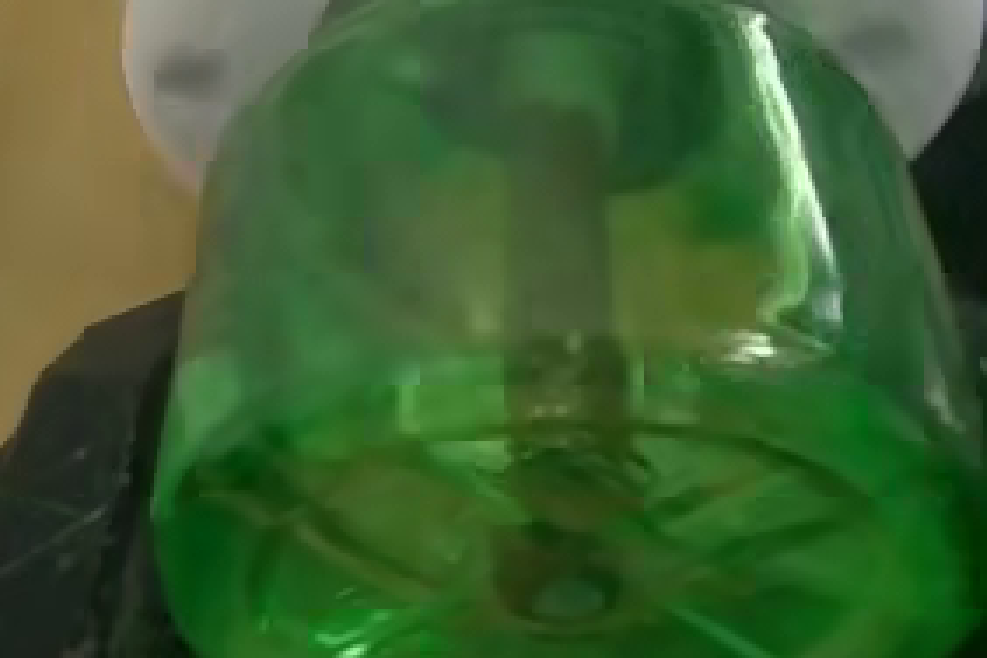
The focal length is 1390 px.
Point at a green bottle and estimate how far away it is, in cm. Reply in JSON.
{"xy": [572, 428], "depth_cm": 6.0}
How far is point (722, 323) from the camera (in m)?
0.06
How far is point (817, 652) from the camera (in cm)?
7.0
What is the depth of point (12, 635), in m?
0.06
